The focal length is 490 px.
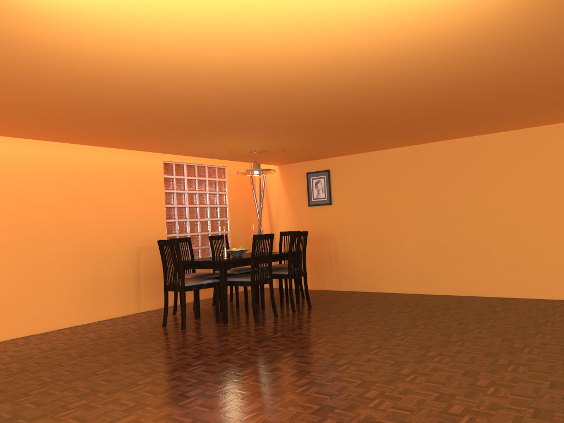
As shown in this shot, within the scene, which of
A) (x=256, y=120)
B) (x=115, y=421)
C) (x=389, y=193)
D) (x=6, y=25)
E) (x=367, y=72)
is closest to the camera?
(x=6, y=25)

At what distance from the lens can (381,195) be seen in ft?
19.3

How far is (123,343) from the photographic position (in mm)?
3897

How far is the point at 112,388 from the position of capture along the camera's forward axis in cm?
276

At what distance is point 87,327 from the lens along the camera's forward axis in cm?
465

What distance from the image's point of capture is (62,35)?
2055 millimetres

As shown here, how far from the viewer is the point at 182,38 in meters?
2.15

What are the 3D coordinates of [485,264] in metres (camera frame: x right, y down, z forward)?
(2.16, 0.56, 5.18)

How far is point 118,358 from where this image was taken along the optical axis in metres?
3.42

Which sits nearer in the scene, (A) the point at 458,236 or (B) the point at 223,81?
(B) the point at 223,81

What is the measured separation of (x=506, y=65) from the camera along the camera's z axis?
2.81 meters

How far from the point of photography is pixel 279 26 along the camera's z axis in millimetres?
2082

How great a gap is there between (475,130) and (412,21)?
311cm

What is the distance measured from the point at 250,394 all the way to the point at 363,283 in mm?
3703

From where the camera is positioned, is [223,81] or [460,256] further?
[460,256]

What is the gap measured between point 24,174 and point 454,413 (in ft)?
13.4

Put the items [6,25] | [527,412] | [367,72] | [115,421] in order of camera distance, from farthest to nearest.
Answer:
[367,72], [115,421], [527,412], [6,25]

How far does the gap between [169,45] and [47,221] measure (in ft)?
10.1

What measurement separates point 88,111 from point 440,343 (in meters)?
2.88

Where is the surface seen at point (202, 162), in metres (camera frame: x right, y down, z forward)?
(-1.02, -0.63, 6.28)

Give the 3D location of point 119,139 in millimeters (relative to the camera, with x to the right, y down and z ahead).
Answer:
(-1449, -640, 4349)

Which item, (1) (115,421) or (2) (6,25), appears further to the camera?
(1) (115,421)

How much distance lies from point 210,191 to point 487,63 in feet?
13.9
